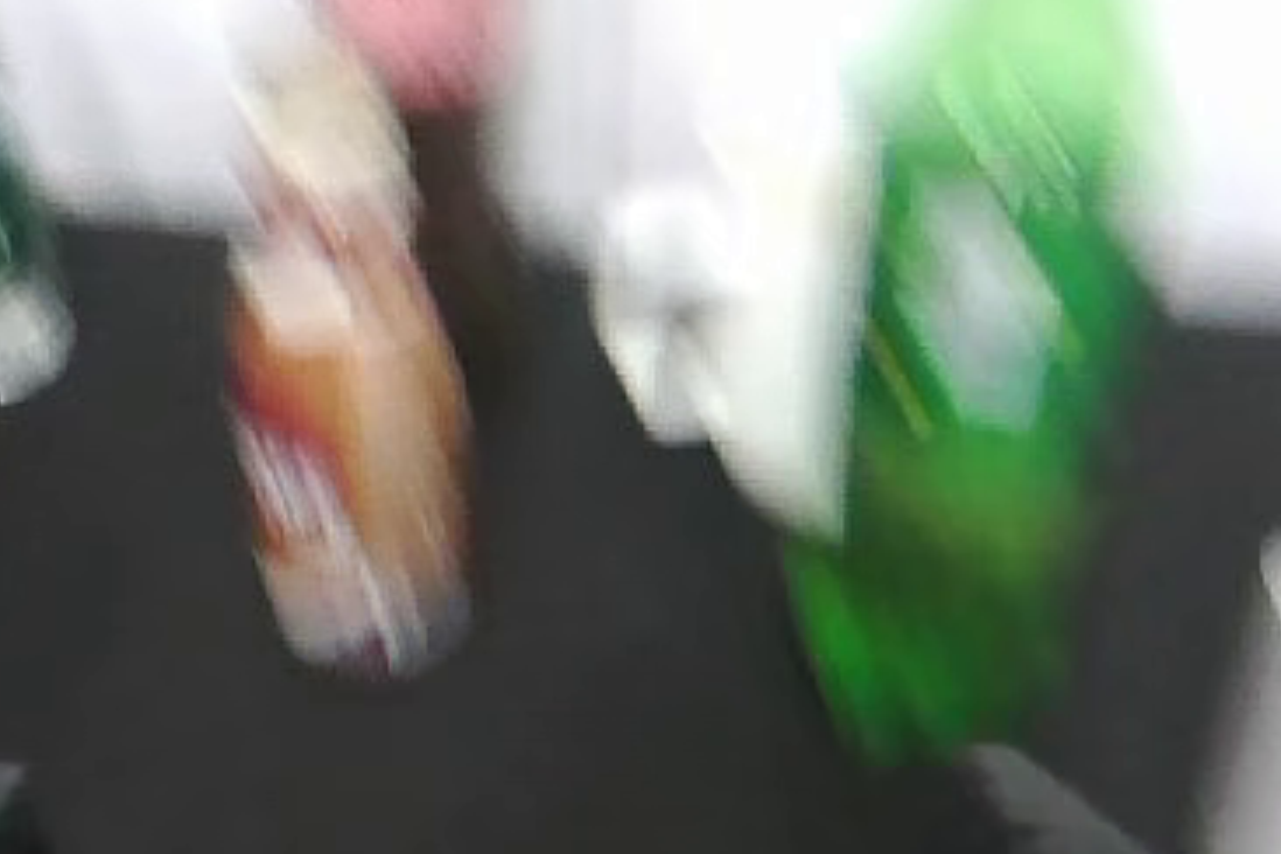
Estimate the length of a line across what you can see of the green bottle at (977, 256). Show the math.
Real size ≈ 5.3 cm
Endpoints: (872, 237), (1140, 287)
Size in the image = sqrt((1140 - 872)^2 + (287 - 237)^2) = 273 px
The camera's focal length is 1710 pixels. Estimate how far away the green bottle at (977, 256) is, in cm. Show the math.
Depth = focal length * real size / size in the image = 1710 * 5.3 / 273 = 33.2 cm
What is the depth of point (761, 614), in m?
0.434
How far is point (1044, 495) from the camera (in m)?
0.355
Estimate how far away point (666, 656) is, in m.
0.426
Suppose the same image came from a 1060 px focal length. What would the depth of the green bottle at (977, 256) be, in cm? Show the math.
Depth = focal length * real size / size in the image = 1060 * 5.3 / 273 = 20.6 cm
